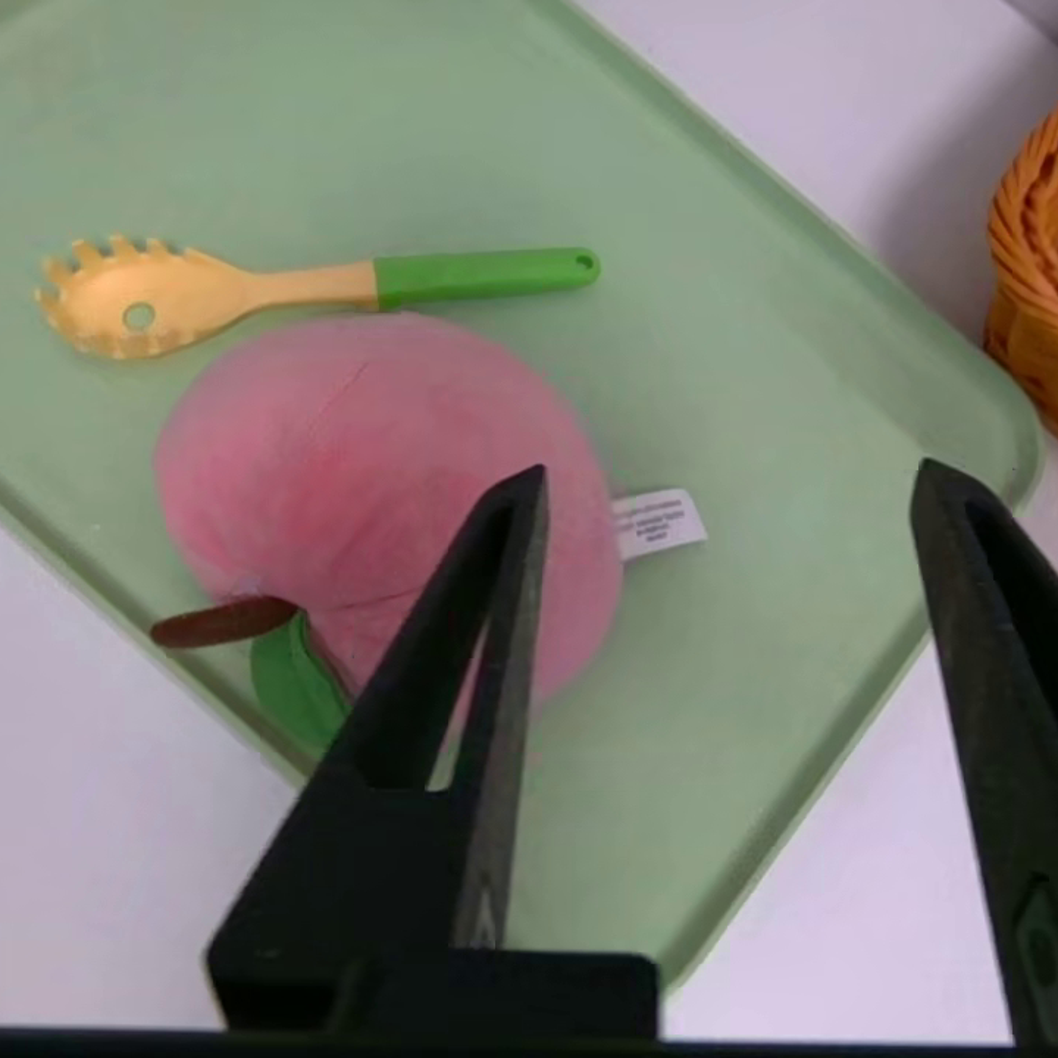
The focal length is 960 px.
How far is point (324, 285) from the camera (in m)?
0.31
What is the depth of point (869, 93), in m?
0.39
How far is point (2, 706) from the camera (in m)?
0.27
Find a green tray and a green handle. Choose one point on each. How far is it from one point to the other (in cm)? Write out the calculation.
Green tray: pixel (293, 134), depth ~ 33.4 cm
Green handle: pixel (437, 276), depth ~ 31.7 cm
Difference across the image ~ 7.8 cm
Depth difference = 33.4 - 31.7 = 1.7 cm
Straight-line distance = sqrt(difference across the image**2 + depth difference**2) = sqrt(7.8**2 + 1.7**2) = 8.0 cm
